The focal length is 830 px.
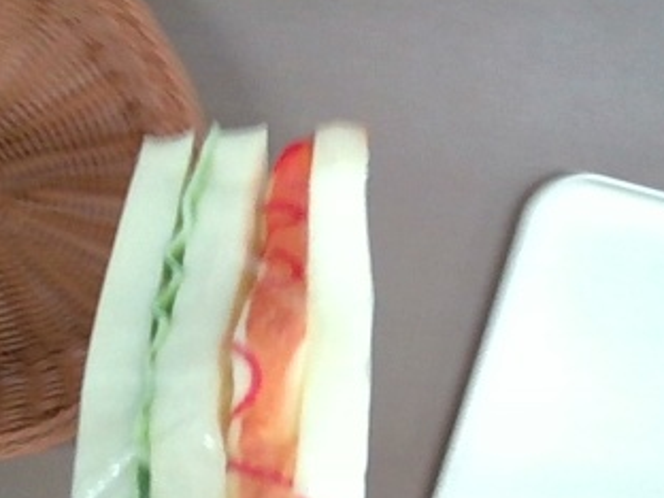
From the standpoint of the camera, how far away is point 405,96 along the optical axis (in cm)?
46.9

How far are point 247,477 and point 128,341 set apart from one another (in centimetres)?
3.1

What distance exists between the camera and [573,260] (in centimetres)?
48.9

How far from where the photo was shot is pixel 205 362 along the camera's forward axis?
0.424 feet

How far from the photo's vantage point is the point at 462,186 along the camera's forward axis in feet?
1.57

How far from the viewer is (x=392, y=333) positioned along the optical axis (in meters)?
0.50

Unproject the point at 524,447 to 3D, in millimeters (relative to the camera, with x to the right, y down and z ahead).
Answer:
(121, 126, 512)

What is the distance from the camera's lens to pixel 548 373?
1.648 feet

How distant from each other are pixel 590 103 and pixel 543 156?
0.04 meters

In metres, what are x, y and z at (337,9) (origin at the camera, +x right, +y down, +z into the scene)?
(0.003, -0.128, 0.458)

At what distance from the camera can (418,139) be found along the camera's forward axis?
0.47 meters

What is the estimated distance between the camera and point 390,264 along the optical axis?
48.7 centimetres

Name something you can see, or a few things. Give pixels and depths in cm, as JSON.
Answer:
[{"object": "sandwich", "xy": [230, 467], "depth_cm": 12.3}]

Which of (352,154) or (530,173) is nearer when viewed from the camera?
(352,154)

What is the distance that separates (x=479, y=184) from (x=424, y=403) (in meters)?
0.14

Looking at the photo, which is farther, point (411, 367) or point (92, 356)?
point (411, 367)

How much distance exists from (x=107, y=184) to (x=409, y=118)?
0.562ft

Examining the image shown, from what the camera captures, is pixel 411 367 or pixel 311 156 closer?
pixel 311 156
